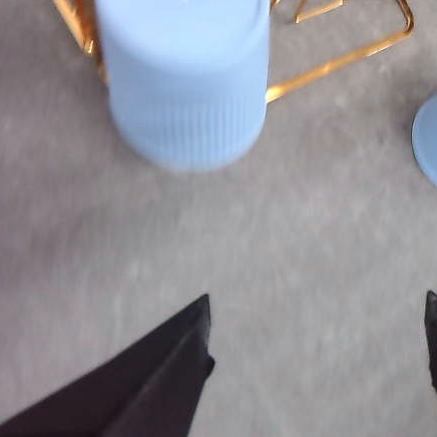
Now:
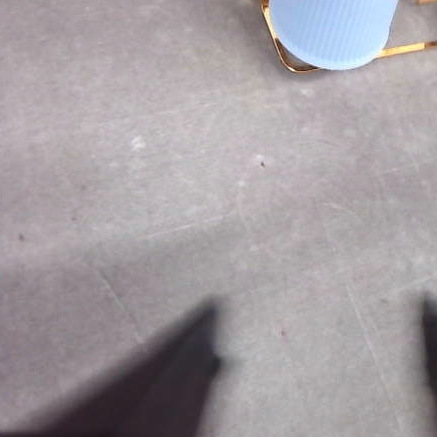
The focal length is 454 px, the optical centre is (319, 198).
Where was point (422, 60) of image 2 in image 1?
[308, 95]
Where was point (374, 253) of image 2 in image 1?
[282, 344]
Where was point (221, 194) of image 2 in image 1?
[97, 331]
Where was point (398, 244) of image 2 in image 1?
[306, 326]
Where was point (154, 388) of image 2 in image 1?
on the gripper
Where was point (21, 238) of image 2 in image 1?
out of view
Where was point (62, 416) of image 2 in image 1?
on the gripper
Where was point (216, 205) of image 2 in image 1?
[95, 346]
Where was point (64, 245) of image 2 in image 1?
out of view
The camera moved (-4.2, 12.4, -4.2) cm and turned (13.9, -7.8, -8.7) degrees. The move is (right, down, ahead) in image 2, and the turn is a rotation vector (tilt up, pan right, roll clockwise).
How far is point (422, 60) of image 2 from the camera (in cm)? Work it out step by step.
Same point in image 1: (308, 95)
Lens distortion: small
With the camera's turn undone = (308, 95) rotated by (-13.9, 7.8, 8.7) degrees = (377, 210)
Disparity in y = 210 − 60 = 150 px
Pixels from centre = 210 − 198 = 12 px
Depth = (focal length × move down − pixels from centre × move ahead) / disparity = (454 × 12.4 − 12 × (-4.2)) / 150 = (5629.6 − (-50.4)) / 150 = 5680 / 150 = 37.9 cm
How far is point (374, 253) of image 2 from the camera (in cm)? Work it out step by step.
Same point in image 1: (282, 344)
Lens distortion: small
With the camera's turn undone = (282, 344) rotated by (-13.9, 7.8, 8.7) degrees = (310, 473)
Disparity in y = 473 − 253 = 220 px
Pixels from centre = 473 − 198 = 275 px
Depth = (focal length × move down − pixels from centre × move ahead) / disparity = (454 × 12.4 − 275 × (-4.2)) / 220 = (5629.6 − (-1155)) / 220 = 6784.6 / 220 = 30.8 cm
